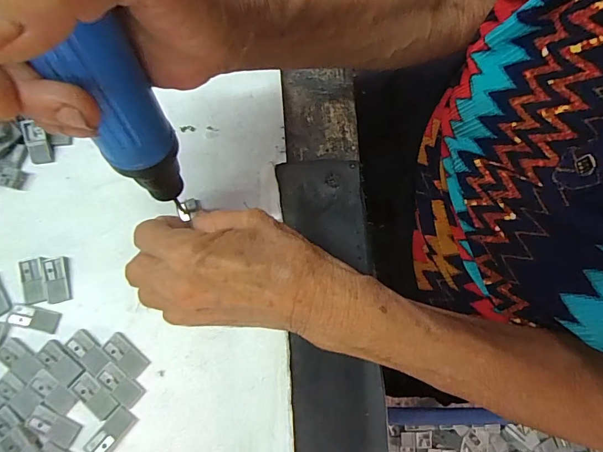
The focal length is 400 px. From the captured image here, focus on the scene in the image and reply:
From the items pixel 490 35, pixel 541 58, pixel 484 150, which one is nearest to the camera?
pixel 541 58

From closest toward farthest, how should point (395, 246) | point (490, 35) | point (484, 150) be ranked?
point (490, 35) < point (484, 150) < point (395, 246)

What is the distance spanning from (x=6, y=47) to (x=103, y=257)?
0.184 m

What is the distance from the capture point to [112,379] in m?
0.247

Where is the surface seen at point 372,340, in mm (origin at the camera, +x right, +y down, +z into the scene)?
(38, 60, 206)

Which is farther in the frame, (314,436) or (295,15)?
(314,436)

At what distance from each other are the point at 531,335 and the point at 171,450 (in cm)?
21.7

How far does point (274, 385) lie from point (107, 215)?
0.155 metres

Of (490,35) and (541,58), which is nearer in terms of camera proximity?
(541,58)

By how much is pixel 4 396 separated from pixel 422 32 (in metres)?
0.338

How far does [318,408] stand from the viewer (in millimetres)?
226

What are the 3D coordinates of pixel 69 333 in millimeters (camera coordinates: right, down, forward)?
(-140, 65, 257)

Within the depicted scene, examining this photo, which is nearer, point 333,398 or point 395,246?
point 333,398

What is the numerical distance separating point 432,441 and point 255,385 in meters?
0.225

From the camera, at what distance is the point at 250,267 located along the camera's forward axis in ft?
0.653

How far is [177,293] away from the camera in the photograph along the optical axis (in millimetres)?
204

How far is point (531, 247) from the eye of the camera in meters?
0.230

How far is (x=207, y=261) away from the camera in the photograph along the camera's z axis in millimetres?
197

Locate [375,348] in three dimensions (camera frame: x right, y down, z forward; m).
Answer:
(0.040, 0.065, 0.210)

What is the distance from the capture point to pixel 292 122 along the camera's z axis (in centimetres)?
29.2

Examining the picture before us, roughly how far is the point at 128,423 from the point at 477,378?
19.9cm

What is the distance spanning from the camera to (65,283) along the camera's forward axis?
0.267 m

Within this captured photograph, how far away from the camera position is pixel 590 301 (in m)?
0.191
